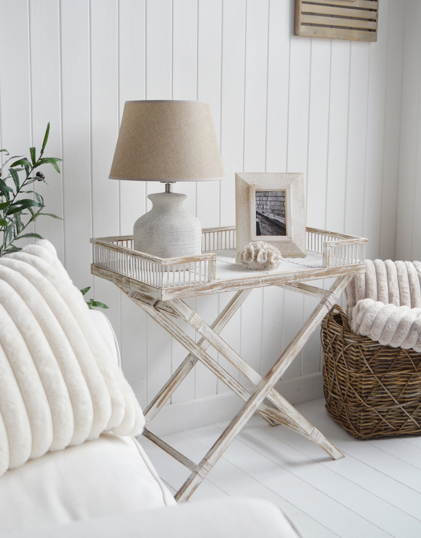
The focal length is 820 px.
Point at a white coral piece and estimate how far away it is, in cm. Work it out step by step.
Position in the image: (259, 256)
Endpoints: (236, 255), (281, 256)
Apparent size = √((281 - 236)² + (256 - 255)²) = 45 px
True size ≈ 11.7 cm
Distance = focal length × true size / apparent size = 820 × 11.7 / 45 = 213.2 cm
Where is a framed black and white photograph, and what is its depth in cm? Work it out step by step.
Position in the image: (271, 211)
Endpoints: (250, 172), (294, 256)
Apparent size = √((294 - 250)² + (256 - 172)²) = 95 px
True size ≈ 26.5 cm
Distance = focal length × true size / apparent size = 820 × 26.5 / 95 = 228.7 cm
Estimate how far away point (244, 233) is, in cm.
228.3
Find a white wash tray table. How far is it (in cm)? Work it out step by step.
Position in the image: (220, 278)
Endpoints: (91, 239), (342, 454)
Apparent size = √((342 - 91)² + (454 - 239)²) = 330 px
True size ≈ 87.3 cm
Distance = focal length × true size / apparent size = 820 × 87.3 / 330 = 216.9 cm
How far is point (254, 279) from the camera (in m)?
2.06
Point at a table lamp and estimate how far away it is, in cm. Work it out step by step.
Position in the image: (167, 163)
Endpoints: (166, 100), (169, 256)
Apparent size = √((169 - 166)² + (256 - 100)²) = 156 px
True size ≈ 38.7 cm
Distance = focal length × true size / apparent size = 820 × 38.7 / 156 = 203.4 cm
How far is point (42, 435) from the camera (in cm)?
150.4
